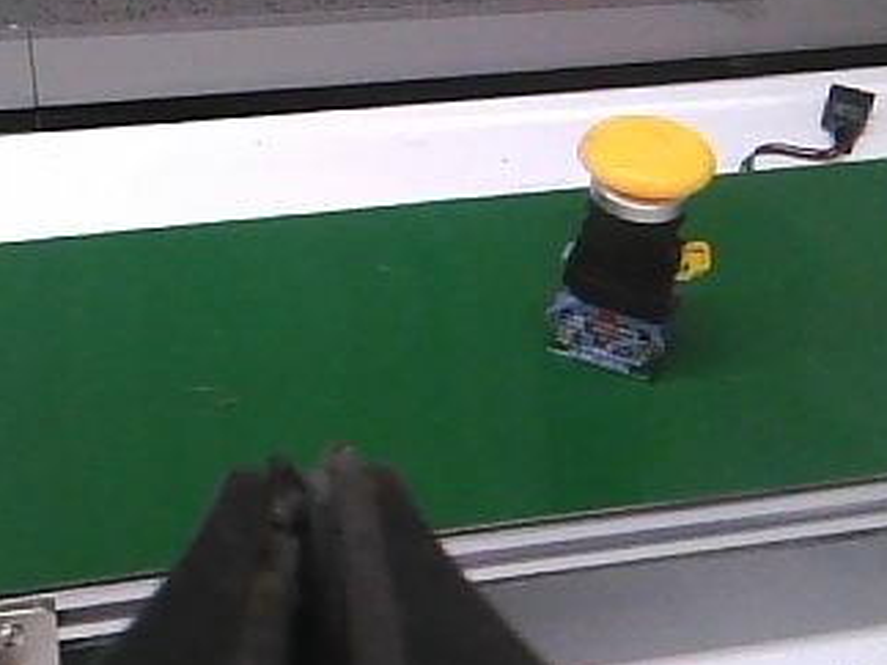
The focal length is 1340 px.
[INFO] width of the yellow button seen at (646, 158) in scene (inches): 1.5
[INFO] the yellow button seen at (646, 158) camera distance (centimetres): 38.7
